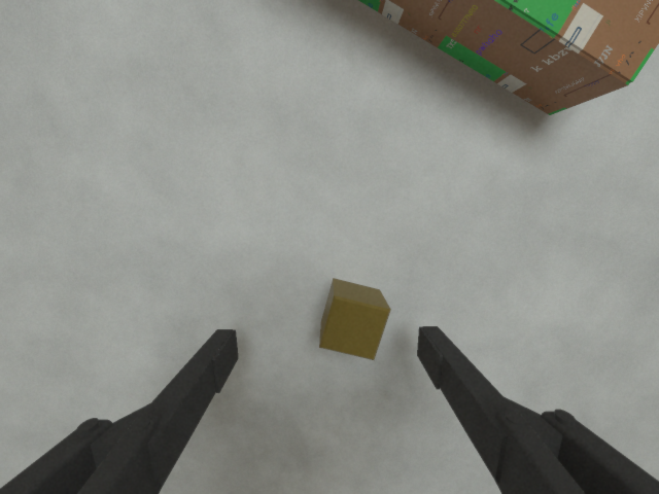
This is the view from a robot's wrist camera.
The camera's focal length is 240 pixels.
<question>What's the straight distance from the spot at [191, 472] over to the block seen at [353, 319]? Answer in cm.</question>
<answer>17.9 centimetres.</answer>
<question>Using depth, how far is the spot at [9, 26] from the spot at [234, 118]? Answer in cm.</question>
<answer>11.8 centimetres.</answer>
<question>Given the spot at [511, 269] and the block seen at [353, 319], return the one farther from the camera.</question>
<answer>The spot at [511, 269].</answer>
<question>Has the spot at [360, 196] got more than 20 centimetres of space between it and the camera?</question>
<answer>No.</answer>
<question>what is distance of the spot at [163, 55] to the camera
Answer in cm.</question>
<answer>12.5 centimetres.</answer>
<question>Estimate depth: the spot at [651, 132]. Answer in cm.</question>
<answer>13.2 centimetres.</answer>
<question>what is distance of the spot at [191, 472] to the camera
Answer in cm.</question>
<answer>17.6 centimetres.</answer>
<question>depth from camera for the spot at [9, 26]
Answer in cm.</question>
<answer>12.2 centimetres.</answer>
